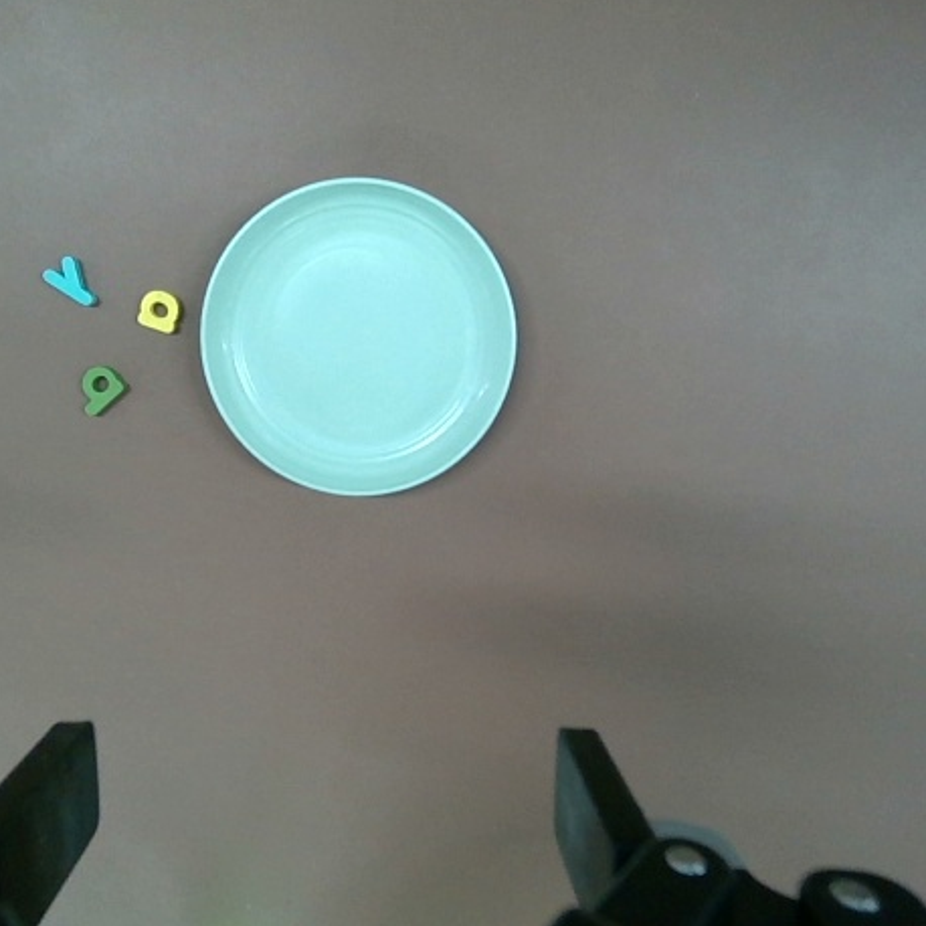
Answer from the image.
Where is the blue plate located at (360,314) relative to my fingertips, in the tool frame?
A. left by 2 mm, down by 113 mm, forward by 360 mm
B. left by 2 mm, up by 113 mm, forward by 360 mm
B
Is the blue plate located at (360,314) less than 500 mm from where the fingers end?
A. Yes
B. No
A
